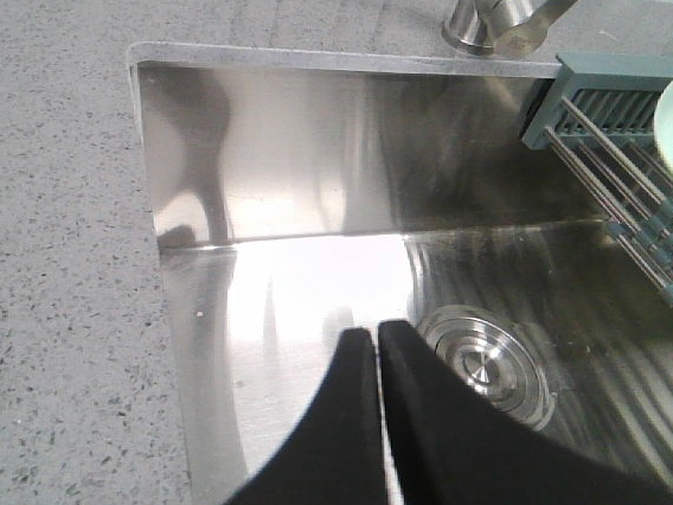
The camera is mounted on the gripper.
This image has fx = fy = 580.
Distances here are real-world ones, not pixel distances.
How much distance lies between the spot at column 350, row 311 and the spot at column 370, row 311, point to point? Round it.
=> The distance from the spot at column 350, row 311 to the spot at column 370, row 311 is 2 cm.
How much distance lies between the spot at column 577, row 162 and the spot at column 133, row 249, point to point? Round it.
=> The distance from the spot at column 577, row 162 to the spot at column 133, row 249 is 41 cm.
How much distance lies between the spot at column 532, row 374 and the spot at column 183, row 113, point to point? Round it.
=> The distance from the spot at column 532, row 374 to the spot at column 183, row 113 is 38 cm.
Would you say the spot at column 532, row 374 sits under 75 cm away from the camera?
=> yes
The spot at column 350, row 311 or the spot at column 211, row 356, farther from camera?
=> Between the spot at column 211, row 356 and the spot at column 350, row 311, the one that lies farther from the camera is the spot at column 350, row 311.
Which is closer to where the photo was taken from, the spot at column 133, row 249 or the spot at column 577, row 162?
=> Of the spot at column 133, row 249 and the spot at column 577, row 162, nearest the camera position is the spot at column 133, row 249.
